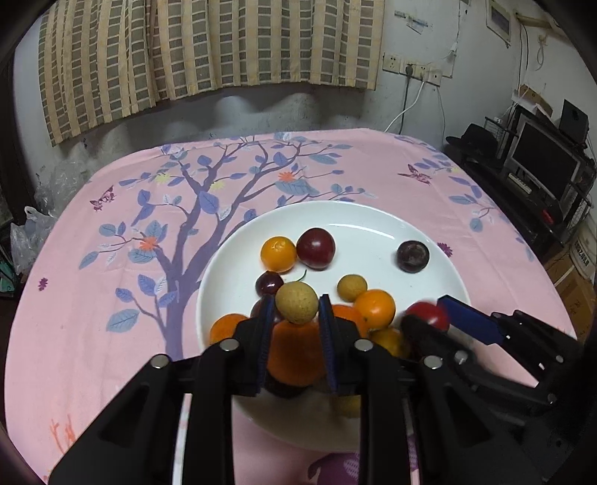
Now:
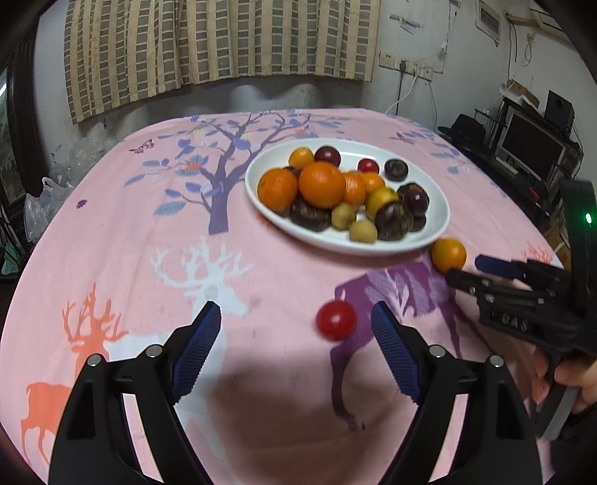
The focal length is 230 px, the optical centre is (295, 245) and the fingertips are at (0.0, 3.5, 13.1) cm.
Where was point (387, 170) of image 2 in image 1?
[402, 257]
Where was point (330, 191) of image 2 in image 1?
[301, 376]
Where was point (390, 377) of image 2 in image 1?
out of view
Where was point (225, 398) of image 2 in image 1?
out of view
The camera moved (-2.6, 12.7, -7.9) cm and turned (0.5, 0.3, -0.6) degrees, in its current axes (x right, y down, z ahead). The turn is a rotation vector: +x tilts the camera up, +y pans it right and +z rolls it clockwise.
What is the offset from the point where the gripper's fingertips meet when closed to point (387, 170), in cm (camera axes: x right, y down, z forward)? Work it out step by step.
Same point in image 1: (402, 257)
Lens distortion: too large to triangulate
Depth by eye ≈ 30.9 cm
Right of the camera ≈ 13.7 cm
Down from the camera ≈ -11.1 cm
From the fingertips = (right, down, depth) − fingertips = (13.7, -11.1, 30.9) − (0.0, 3.5, 13.1) = (13.7, -14.6, 17.8) cm
Between the fingers? no
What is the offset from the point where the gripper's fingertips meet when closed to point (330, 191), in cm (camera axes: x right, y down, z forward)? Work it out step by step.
Same point in image 1: (301, 376)
Lens distortion: noticeable, but triangulation still works here
Without the rotation = (301, 376) rotated by (-0.5, -0.3, 0.6) degrees = (298, 379)
Disparity in y = 379 − 191 = 188 px
Pixels from centre = 379 − 245 = 134 px
Depth = (focal length × move down − pixels from centre × move ahead) ÷ disparity = (230 × 12.7 − 134 × (-7.9)) ÷ 188 = (2921 − (-1058.6)) ÷ 188 = 3979.6 ÷ 188 = 21.2 cm
Right of the camera ≈ 3.3 cm
Down from the camera ≈ -5.2 cm
From the fingertips = (right, down, depth) − fingertips = (3.3, -5.2, 21.2) − (0.0, 3.5, 13.1) = (3.3, -8.7, 8.1) cm
Between the fingers? no
